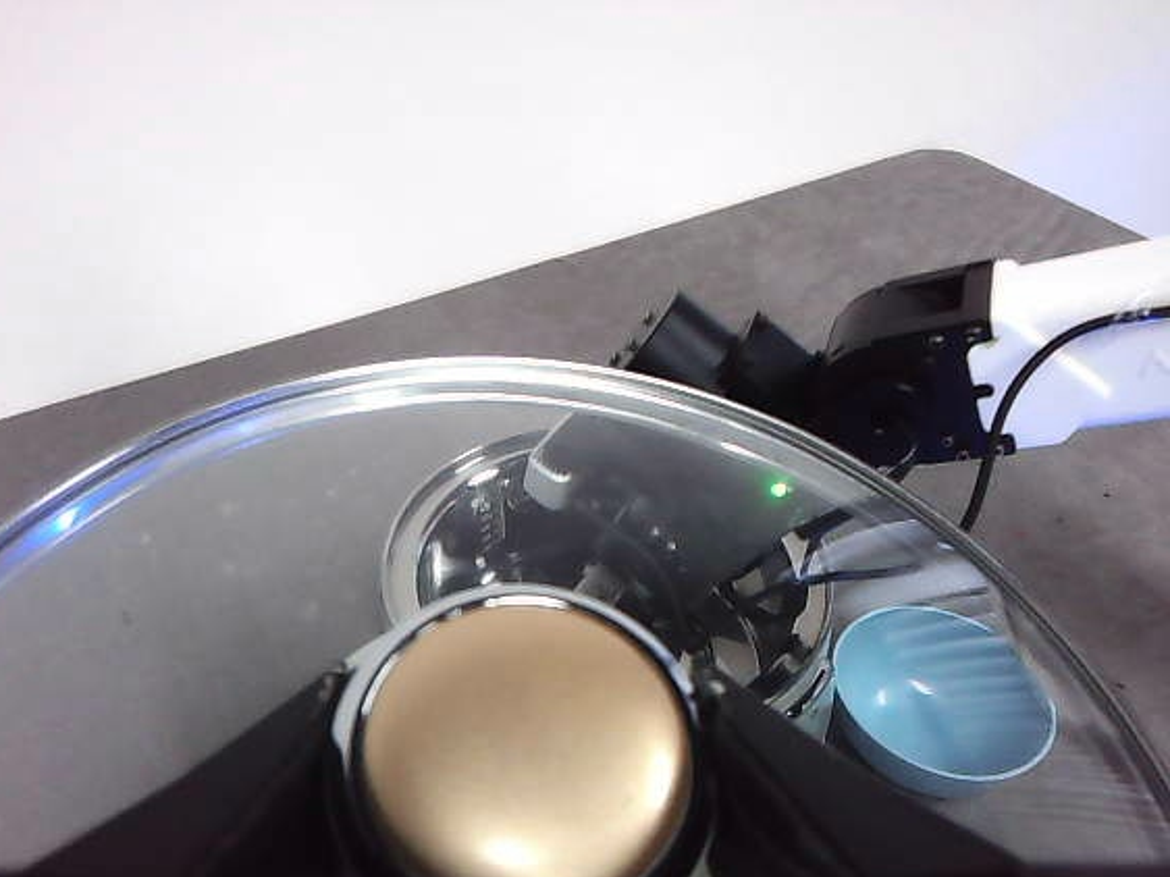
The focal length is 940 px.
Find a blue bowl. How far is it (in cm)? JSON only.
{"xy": [942, 705], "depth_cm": 55.4}
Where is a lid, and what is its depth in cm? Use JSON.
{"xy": [161, 634], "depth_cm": 20.0}
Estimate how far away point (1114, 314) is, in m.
0.359
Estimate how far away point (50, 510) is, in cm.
19.2
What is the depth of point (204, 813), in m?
0.088
